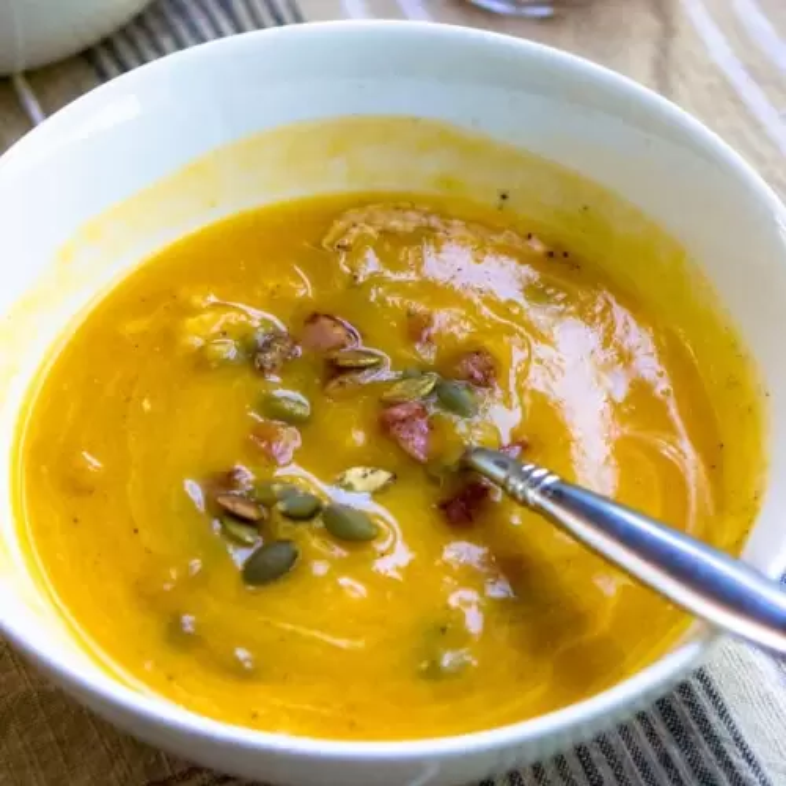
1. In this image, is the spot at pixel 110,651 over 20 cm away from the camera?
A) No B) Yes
B)
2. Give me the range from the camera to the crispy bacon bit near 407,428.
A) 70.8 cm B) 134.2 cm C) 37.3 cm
C)
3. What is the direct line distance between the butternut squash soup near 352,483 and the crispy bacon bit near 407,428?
1.6 cm
